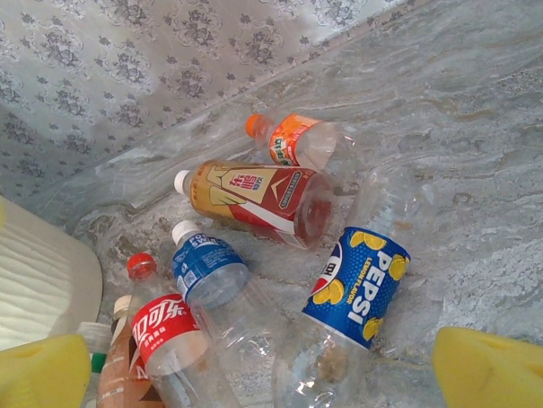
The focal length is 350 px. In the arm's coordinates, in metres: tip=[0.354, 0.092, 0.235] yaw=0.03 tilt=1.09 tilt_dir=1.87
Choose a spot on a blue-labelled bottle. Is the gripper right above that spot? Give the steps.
Blue-labelled bottle: at (322, 358)
Going straight down, the gripper lands at: (393, 407)
Offset right in the image ≈ -0.034 m
Offset up in the image ≈ 0.030 m
Image right, in the arm's axes = (cos(yaw), sin(yaw)) = (cos(0.03), sin(0.03)) = (1.000, 0.030)
Image up, in the arm's axes = (-sin(yaw), cos(yaw)) = (-0.030, 1.000)
Move = offset right * image right + offset up * image up = -0.034 * (1.000, 0.030) + 0.030 * (-0.030, 1.000) = (-0.035, 0.029) m
Goal = tip + move = (0.354, 0.092) + (-0.035, 0.029) = (0.319, 0.121) m
Distance to move = sqrt((-0.035)^2 + 0.029^2) = 0.045 m
Lined up (within 0.02 m)? 0.045 >= 0.02, so no
